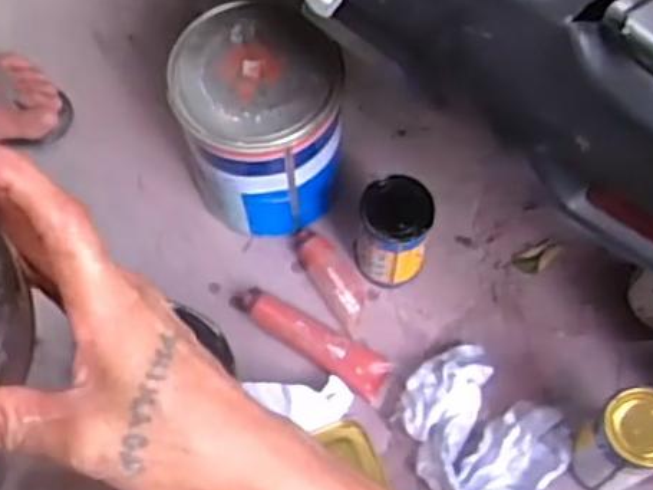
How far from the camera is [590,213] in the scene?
21.43 inches

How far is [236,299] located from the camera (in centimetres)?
88.9

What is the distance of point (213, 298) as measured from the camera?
90.2 centimetres

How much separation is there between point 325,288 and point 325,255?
35mm

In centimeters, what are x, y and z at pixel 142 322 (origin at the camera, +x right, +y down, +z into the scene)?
(-7.0, 2.9, 32.7)

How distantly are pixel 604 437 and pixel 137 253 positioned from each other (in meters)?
0.542

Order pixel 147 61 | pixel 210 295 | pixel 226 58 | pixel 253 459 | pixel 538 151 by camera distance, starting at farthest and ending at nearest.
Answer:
pixel 147 61 → pixel 210 295 → pixel 226 58 → pixel 538 151 → pixel 253 459

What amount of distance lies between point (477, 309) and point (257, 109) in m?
0.323

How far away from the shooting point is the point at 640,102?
454 millimetres

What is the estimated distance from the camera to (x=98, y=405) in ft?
1.060

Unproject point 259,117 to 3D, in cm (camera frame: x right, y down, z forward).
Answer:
(-6.0, -11.4, 76.6)

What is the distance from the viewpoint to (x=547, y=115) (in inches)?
19.48

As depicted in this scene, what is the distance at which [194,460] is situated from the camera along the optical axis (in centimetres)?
33.4

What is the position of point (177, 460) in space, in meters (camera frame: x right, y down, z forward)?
(-0.057, 0.083, 0.332)

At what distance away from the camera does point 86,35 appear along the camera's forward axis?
3.417 ft

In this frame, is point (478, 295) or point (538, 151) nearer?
point (538, 151)

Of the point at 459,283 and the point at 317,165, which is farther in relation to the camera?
the point at 459,283

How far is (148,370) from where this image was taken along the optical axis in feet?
1.068

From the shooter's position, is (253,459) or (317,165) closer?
(253,459)

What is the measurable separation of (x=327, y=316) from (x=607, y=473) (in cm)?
30.9

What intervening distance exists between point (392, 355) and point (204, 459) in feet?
1.869

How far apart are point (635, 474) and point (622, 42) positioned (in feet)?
1.479

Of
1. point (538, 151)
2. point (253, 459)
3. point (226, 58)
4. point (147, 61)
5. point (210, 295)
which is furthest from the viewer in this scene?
point (147, 61)
